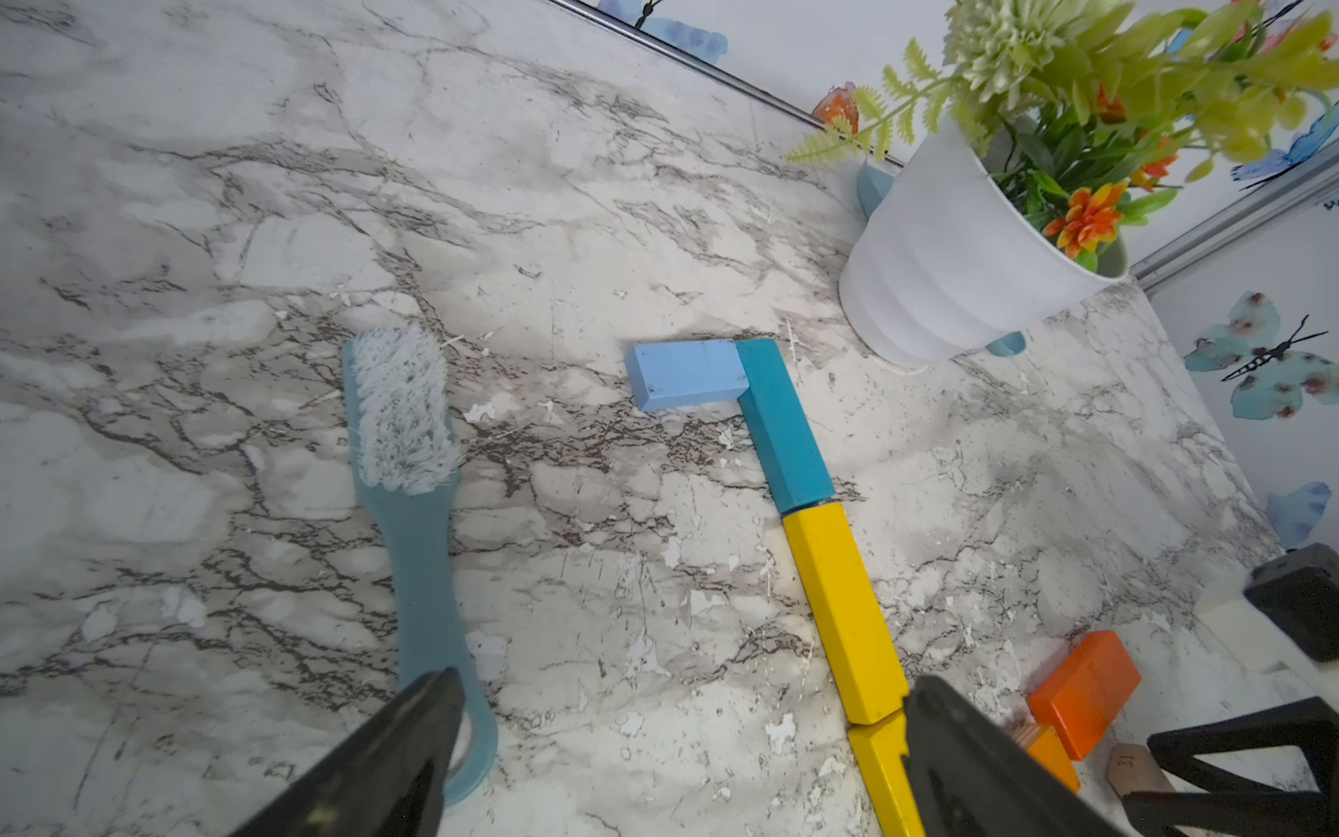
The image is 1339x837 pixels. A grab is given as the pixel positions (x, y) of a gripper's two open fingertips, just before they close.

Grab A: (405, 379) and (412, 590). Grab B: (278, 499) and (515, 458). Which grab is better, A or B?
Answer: B

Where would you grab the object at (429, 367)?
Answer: [[286, 421], [501, 481]]

